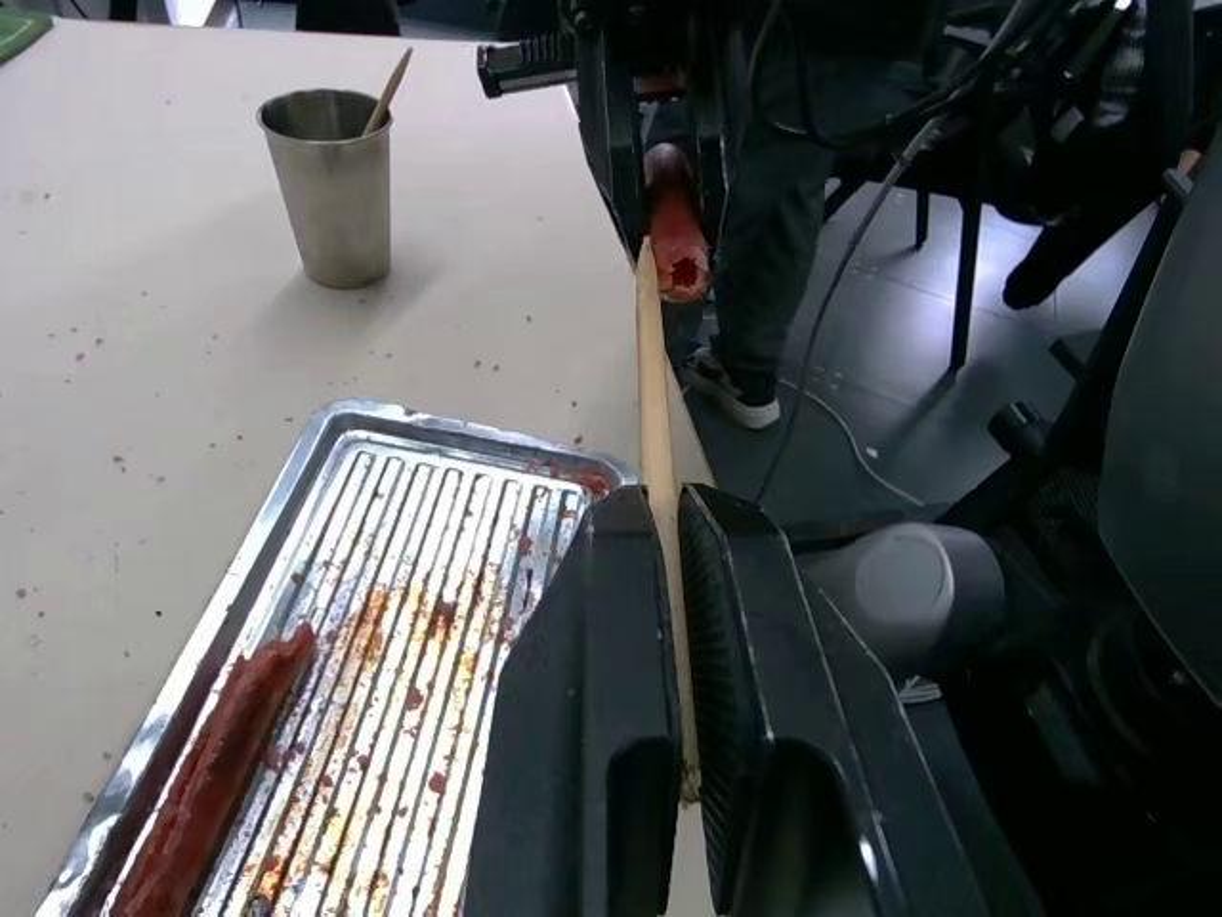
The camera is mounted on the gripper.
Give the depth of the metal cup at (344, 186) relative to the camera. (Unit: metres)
Around 0.370 metres.

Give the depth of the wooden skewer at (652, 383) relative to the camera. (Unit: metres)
Around 0.129 metres.

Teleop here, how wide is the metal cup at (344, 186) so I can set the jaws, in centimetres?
Around 5.3 centimetres.

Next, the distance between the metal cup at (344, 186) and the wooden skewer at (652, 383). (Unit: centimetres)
Around 30.2 centimetres.

